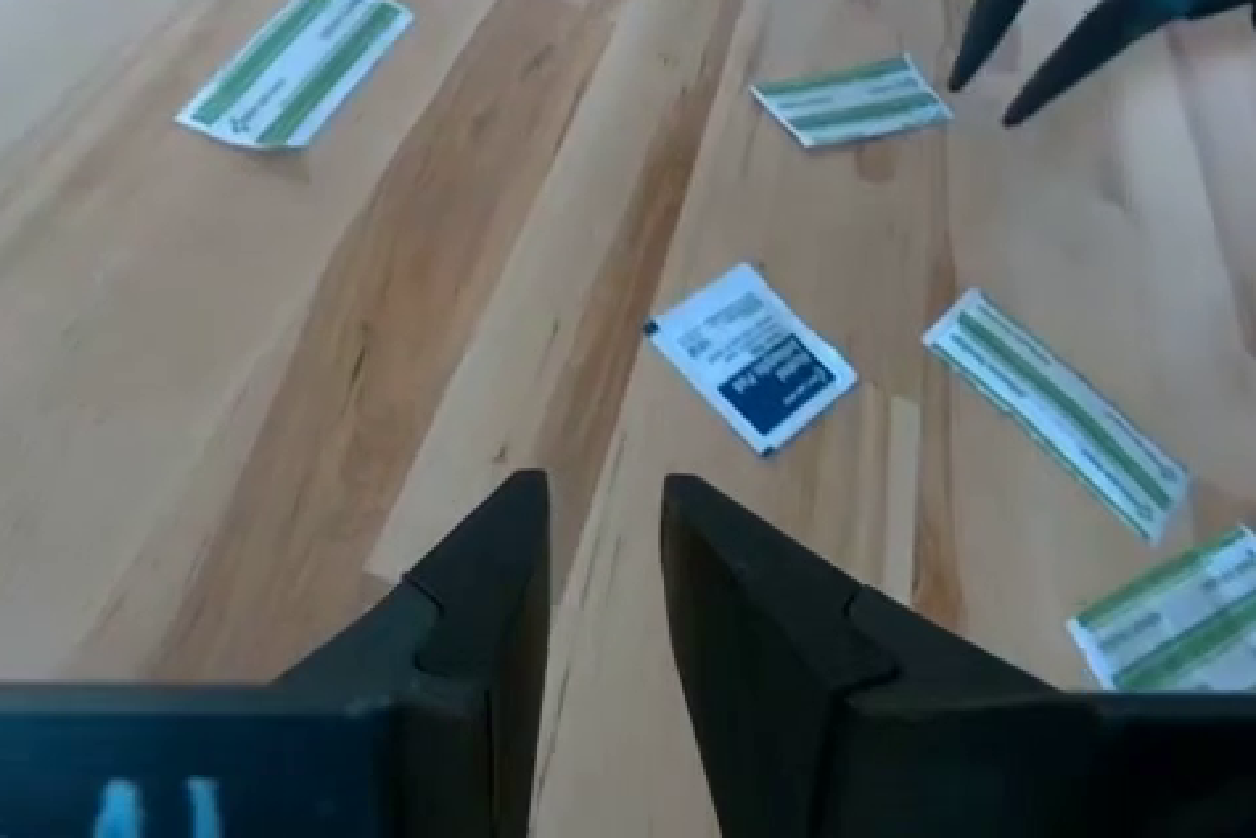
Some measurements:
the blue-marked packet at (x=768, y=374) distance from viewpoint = 25 cm
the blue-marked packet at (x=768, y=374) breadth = 5 cm
